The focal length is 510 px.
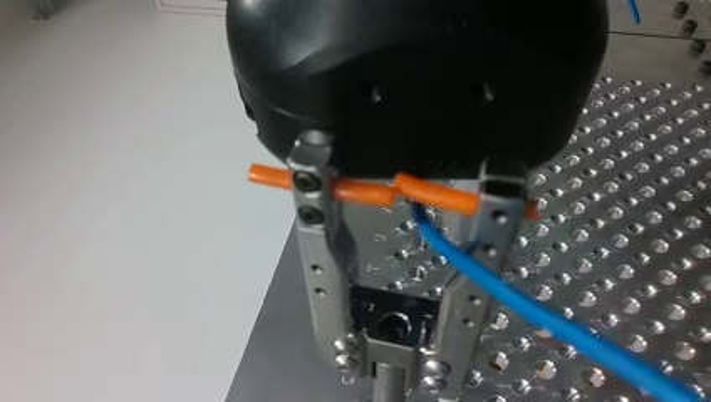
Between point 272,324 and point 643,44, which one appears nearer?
point 272,324

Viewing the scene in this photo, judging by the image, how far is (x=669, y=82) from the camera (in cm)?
36.0

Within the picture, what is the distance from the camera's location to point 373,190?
7.2 cm

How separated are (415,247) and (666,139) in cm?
18.2

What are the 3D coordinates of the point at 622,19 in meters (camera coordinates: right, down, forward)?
(0.214, -0.162, 0.419)

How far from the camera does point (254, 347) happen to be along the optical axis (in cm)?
23.3

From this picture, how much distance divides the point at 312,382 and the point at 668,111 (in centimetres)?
29.0

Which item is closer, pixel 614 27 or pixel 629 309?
pixel 629 309

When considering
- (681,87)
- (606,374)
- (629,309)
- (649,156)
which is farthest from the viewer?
(681,87)

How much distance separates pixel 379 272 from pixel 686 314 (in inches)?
5.72

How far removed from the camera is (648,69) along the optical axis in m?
0.371

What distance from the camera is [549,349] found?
22.9cm

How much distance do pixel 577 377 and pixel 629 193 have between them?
0.124 m

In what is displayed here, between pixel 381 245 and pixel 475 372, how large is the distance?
0.267 ft

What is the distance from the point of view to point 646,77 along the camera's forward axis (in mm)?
364

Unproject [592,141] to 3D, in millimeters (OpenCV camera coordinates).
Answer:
(145, -47, 321)

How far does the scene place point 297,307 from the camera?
0.247 meters

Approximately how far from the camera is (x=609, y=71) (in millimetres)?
370

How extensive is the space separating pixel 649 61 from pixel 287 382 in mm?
345

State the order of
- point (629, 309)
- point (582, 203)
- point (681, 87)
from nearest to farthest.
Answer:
1. point (629, 309)
2. point (582, 203)
3. point (681, 87)

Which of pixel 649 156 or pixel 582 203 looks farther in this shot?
pixel 649 156

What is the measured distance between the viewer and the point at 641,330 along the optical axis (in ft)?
0.767

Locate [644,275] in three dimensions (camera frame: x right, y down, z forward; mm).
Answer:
(141, 29, 254)
